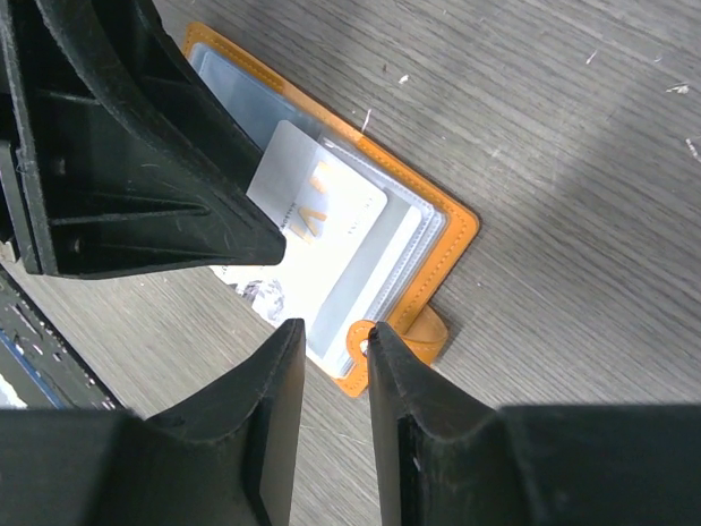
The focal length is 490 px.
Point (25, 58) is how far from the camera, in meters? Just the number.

0.121

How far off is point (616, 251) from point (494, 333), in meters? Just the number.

0.053

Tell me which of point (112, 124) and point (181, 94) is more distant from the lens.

point (181, 94)

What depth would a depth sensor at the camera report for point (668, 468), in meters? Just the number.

0.031

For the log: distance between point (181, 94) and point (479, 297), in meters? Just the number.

0.136

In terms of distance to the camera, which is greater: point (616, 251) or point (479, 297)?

point (479, 297)

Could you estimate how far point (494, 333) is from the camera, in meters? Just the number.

0.188

